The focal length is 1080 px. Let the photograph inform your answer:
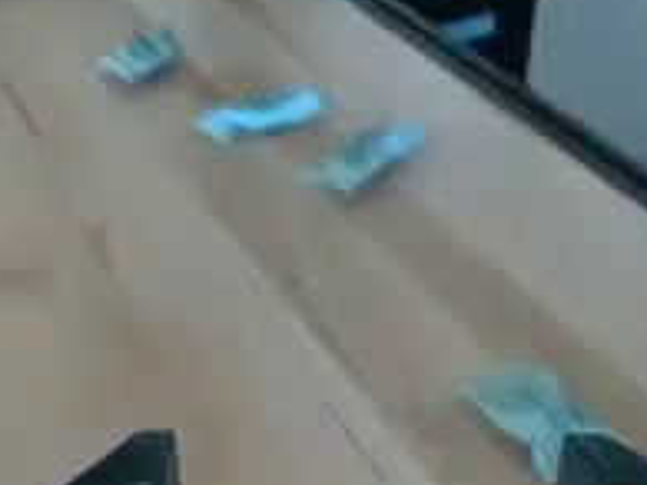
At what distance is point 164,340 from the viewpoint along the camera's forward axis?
34.5 centimetres

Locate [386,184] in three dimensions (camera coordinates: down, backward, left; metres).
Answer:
(-0.022, -0.417, -0.023)

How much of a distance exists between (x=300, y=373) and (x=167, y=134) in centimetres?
15.6

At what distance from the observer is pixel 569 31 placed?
7.819 ft

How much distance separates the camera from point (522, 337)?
34.5 centimetres

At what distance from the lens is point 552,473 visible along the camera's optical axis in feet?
0.957

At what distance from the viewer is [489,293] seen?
36.3 cm

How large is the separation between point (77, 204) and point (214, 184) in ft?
0.173

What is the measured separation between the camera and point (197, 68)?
0.496 m

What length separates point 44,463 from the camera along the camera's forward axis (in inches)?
11.89

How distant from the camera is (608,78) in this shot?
7.667ft

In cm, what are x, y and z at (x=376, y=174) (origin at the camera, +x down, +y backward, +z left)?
(-2.6, -42.3, -2.0)

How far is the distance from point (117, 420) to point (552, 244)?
0.166 m

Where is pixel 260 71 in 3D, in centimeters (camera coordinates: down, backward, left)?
(-7.8, -49.5, 3.0)

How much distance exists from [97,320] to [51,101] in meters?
0.157

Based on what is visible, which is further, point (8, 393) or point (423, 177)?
point (423, 177)

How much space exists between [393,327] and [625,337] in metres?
0.073

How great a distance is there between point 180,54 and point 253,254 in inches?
6.41

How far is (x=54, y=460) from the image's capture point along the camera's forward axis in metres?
0.303
